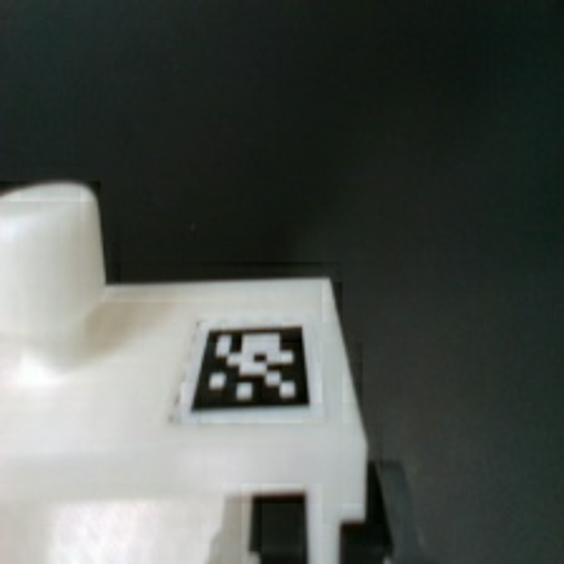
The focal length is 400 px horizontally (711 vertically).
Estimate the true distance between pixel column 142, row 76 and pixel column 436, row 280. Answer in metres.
0.094 metres
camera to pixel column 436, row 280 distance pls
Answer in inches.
4.9 inches
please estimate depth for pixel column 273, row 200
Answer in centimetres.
11.9 centimetres
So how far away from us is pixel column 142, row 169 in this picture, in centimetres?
11.7 centimetres
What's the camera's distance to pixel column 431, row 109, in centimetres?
11.6 centimetres
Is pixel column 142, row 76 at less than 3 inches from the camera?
No
